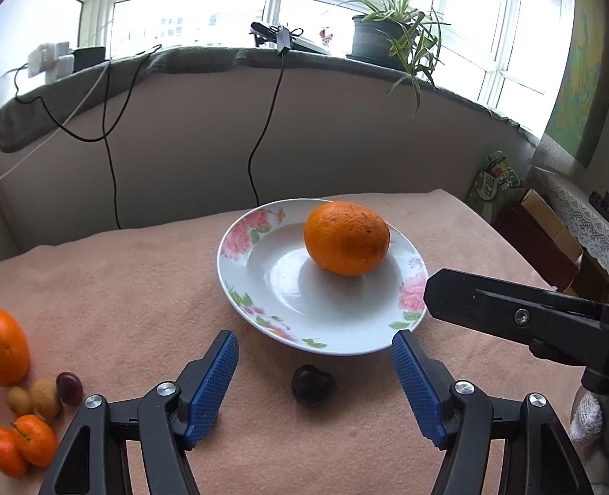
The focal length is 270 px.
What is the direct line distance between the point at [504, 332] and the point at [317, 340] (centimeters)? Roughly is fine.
12 centimeters.
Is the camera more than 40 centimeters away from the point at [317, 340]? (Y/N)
N.
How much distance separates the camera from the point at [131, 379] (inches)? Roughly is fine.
6 inches.
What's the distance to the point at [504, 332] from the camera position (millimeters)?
63 millimeters.
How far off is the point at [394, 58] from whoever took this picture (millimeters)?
429 millimeters.
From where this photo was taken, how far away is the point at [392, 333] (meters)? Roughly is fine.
0.17 meters.
